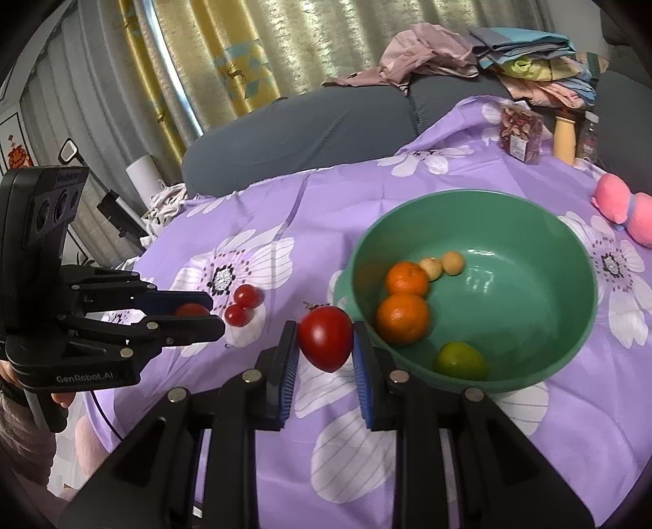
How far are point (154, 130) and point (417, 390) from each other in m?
1.526

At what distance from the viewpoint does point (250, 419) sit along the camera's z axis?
62 mm

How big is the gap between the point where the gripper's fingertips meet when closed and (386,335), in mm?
85

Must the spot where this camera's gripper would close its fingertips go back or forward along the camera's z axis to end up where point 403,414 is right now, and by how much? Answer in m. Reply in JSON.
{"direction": "back", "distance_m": 0.067}

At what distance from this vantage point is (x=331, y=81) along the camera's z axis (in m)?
0.574

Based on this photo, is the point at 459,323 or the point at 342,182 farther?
the point at 342,182

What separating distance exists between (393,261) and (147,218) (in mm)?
950

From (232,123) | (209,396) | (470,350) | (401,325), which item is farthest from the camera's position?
(232,123)

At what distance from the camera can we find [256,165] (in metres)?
0.669

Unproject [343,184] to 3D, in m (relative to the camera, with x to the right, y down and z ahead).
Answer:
(0.032, -0.162, 0.481)

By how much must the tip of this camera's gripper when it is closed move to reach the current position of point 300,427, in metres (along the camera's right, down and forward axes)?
(-0.022, 0.086, 0.031)

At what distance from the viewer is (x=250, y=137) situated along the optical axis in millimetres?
640

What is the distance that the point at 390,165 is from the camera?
0.492 meters

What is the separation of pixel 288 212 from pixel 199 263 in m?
0.185

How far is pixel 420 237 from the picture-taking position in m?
0.254

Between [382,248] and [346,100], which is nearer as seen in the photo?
[382,248]

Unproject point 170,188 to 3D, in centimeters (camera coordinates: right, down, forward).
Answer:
(-60.6, -30.2, 79.7)

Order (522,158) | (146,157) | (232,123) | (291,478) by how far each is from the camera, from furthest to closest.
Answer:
(146,157) > (232,123) > (522,158) > (291,478)

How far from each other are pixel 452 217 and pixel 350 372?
0.188 m

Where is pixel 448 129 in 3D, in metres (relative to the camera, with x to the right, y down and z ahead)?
(0.281, -0.317, 0.467)

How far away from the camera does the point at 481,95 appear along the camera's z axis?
16.32 inches

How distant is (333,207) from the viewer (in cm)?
42.2

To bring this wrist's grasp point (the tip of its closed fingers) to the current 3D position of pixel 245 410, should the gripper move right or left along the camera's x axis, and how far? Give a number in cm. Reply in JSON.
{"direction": "left", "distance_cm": 2.6}

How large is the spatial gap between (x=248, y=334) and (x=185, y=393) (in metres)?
0.219

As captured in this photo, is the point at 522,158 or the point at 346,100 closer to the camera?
the point at 522,158

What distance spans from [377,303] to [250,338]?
14.9 cm

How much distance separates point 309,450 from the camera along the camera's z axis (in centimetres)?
13.7
